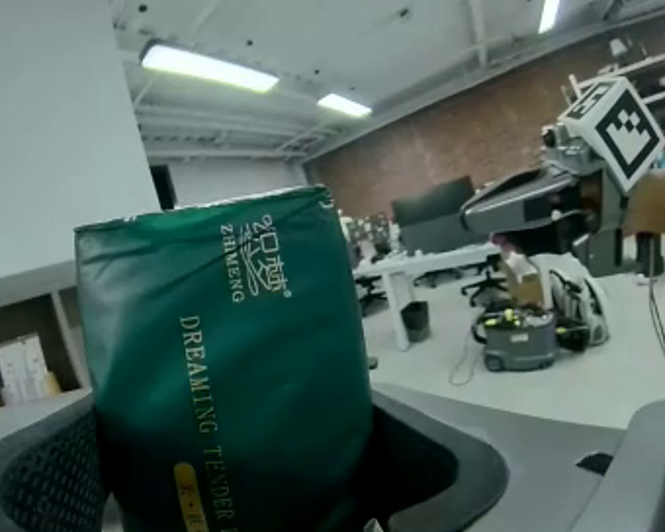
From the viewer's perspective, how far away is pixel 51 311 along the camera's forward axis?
1.386 feet

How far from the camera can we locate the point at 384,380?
7.586ft

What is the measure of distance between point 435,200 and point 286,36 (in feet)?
6.13

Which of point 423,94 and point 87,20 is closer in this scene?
point 87,20

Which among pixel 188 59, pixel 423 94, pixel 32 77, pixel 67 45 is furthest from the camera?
pixel 423 94

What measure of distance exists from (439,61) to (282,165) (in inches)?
124.32

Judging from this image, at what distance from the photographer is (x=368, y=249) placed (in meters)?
2.72

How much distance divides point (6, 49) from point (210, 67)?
145.8cm

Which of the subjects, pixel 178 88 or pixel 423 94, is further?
pixel 423 94

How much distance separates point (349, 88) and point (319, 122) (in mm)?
782

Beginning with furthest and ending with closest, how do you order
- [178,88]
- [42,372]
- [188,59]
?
[178,88] > [188,59] > [42,372]

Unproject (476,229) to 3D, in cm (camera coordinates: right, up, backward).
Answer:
(13.9, 3.3, -29.2)

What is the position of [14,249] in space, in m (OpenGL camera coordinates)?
(-0.638, 0.025, -0.374)

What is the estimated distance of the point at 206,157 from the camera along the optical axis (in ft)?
13.01

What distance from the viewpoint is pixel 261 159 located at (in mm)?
4997

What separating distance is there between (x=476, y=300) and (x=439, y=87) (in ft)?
11.15

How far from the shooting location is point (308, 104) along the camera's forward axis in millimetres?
3802

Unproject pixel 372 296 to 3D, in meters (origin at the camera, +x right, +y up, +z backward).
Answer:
(0.541, -0.405, -4.142)

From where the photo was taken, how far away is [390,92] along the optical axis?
4.53m

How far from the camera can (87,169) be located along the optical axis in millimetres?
533

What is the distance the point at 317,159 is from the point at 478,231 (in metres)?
5.81

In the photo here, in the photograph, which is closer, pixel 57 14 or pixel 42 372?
pixel 42 372

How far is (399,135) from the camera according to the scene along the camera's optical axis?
507.3cm
